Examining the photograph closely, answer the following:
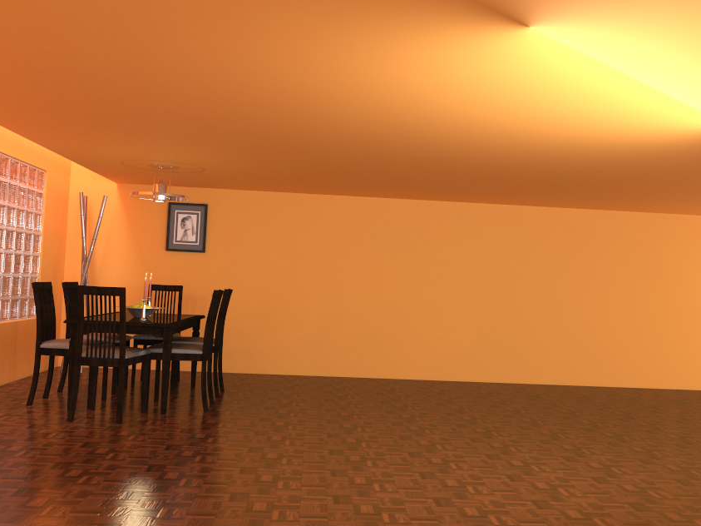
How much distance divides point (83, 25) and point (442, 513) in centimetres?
223

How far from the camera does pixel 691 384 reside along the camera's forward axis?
23.4ft

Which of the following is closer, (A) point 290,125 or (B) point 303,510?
(B) point 303,510

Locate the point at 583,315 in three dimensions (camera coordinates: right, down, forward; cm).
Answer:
(226, 50, 711)

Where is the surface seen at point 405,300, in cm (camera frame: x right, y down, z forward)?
(52, 36, 703)

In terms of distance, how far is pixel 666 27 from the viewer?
7.27ft

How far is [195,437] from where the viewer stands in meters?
4.10

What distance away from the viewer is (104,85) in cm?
330

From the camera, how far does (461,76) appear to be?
9.41ft

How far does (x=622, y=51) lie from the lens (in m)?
2.46

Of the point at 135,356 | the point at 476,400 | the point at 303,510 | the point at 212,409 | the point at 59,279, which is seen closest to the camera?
the point at 303,510

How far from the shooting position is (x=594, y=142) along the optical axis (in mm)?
3979

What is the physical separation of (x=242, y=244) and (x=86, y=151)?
2054 millimetres

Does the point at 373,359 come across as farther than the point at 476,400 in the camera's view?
Yes

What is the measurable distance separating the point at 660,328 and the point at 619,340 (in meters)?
0.44

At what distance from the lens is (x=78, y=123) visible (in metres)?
4.19

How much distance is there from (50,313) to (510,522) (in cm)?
355

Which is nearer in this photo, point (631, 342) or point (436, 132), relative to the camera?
point (436, 132)

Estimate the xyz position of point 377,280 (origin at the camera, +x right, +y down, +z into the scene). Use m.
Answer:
(0.25, 0.16, 7.02)

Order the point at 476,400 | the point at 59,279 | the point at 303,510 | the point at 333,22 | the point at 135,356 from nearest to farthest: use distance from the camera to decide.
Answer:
1. the point at 333,22
2. the point at 303,510
3. the point at 135,356
4. the point at 476,400
5. the point at 59,279

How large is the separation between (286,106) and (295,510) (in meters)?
1.82

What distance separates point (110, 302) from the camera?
4408 mm

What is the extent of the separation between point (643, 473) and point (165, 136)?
326 cm
